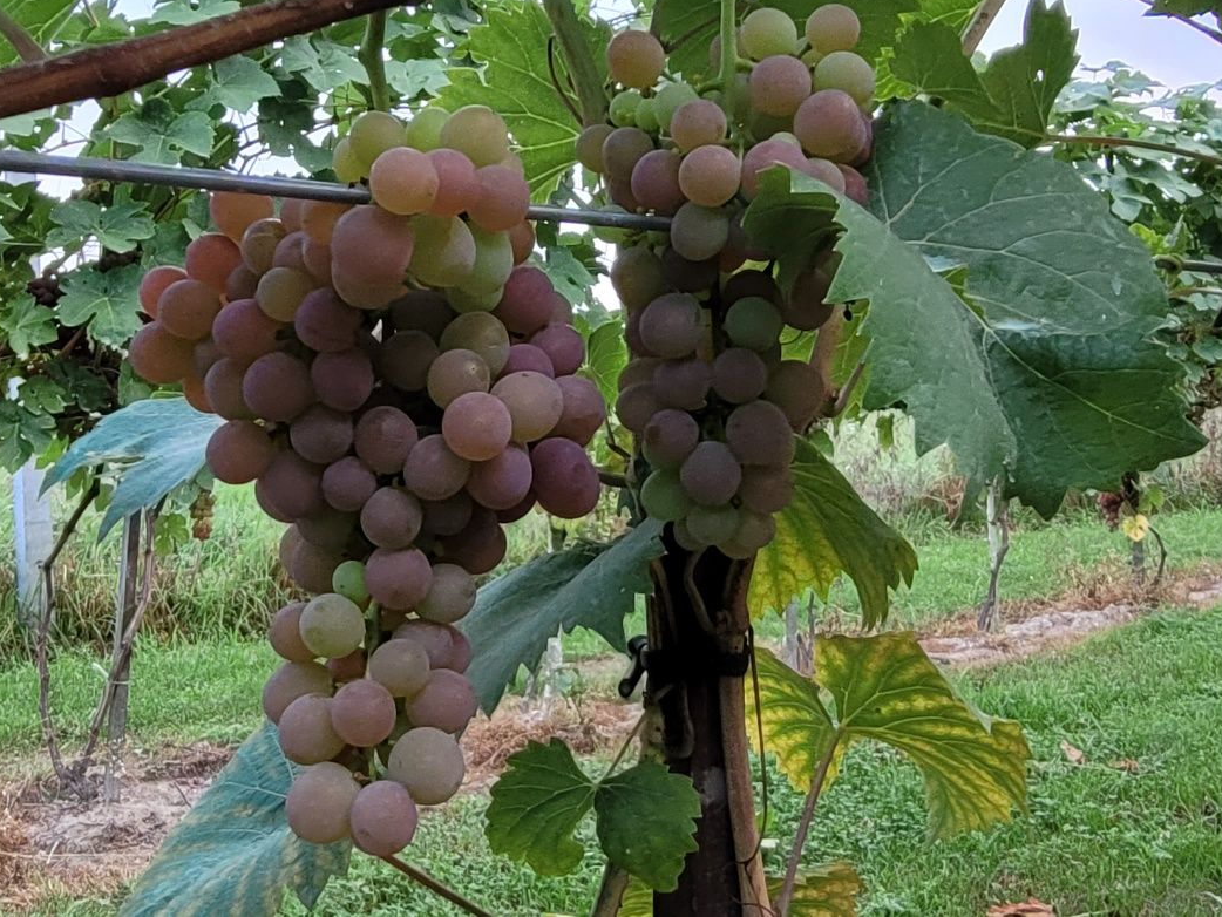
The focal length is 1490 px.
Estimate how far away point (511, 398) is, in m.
0.39
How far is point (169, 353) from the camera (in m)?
0.43
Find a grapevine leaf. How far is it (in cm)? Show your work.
Location: (993, 307)
Endpoints: (773, 171), (1158, 462)
Span in pixels = √((1158 - 773)² + (462 - 171)²) = 483 px
Physical span ≈ 12.9 cm
Depth = focal length · physical span / span in pixels = 1490 · 12.9 / 483 = 39.8 cm
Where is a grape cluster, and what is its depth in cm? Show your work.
Location: (384, 439)
Endpoints: (377, 854), (384, 115)
Span in pixels = √((384 - 377)² + (854 - 115)²) = 739 px
Physical span ≈ 19.6 cm
Depth = focal length · physical span / span in pixels = 1490 · 19.6 / 739 = 39.5 cm
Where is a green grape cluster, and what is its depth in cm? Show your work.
Location: (712, 272)
Endpoints: (698, 549), (754, 9)
Span in pixels = √((754 - 698)² + (549 - 9)²) = 543 px
Physical span ≈ 15.7 cm
Depth = focal length · physical span / span in pixels = 1490 · 15.7 / 543 = 43.1 cm
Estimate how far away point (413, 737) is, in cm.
37.4
